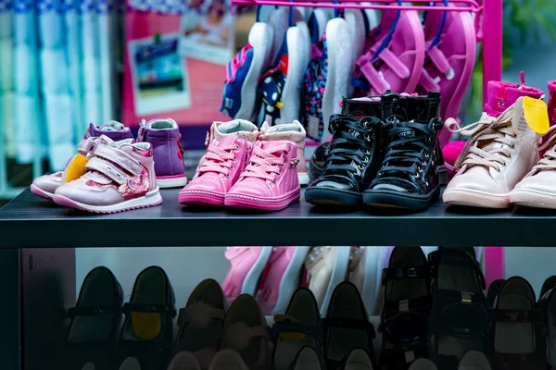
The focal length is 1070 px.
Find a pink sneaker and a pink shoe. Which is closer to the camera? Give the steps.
Pink sneaker: pixel (114, 179), depth ~ 125.1 cm
Pink shoe: pixel (448, 59), depth ~ 160.6 cm
Comparison: 125.1 < 160.6
Closer to the camera: pink sneaker
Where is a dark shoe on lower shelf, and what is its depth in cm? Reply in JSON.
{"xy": [202, 322], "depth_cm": 142.3}
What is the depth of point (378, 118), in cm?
129.4
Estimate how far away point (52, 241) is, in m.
1.209
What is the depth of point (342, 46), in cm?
158.6
